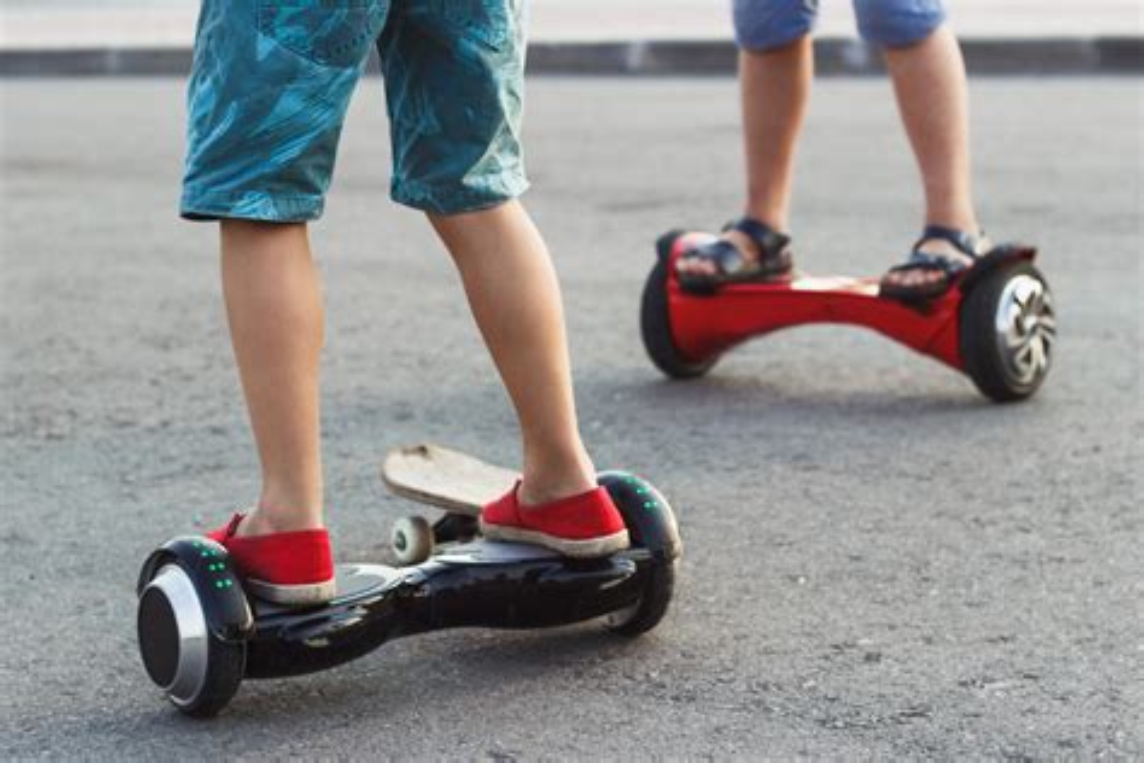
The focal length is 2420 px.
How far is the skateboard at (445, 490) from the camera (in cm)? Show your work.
Edges: (381, 475), (520, 475)
True size ≈ 20.9 cm
Size in pixels = 520 − 381 = 139 px
Distance from the camera = focal length × true size / size in pixels = 2420 × 20.9 / 139 = 363.9 cm
